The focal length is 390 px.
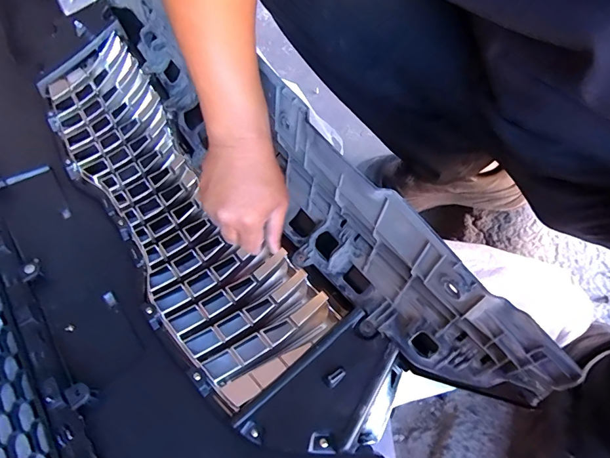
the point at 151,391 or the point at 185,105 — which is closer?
the point at 151,391

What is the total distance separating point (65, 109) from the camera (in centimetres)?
70.1

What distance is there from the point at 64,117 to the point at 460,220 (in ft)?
2.279

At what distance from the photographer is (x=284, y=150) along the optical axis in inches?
18.71

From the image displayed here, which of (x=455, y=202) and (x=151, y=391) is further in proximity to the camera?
(x=455, y=202)

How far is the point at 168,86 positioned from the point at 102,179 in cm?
19.3

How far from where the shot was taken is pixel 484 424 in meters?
0.455

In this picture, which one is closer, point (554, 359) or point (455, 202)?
point (554, 359)

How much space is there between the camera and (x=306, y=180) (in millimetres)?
474

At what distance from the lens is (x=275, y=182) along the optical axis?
15.77 inches

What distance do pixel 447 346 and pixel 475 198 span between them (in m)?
0.301

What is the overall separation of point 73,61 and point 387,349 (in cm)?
73.1

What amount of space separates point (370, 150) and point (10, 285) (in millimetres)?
586

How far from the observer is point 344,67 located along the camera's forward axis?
434 millimetres

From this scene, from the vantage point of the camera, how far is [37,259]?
581 millimetres

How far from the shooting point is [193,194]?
615 millimetres

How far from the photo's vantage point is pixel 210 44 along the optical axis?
0.339m

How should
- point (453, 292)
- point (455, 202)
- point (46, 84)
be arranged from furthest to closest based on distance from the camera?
point (46, 84) > point (455, 202) > point (453, 292)

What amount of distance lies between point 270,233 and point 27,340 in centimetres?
35.0

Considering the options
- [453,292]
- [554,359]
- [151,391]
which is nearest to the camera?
[554,359]

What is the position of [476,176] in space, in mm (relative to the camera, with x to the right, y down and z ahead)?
(238, -72, 546)

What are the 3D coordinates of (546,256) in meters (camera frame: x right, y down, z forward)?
(0.346, 0.039, 0.564)

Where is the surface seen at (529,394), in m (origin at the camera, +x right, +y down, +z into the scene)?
(0.178, 0.131, 0.312)
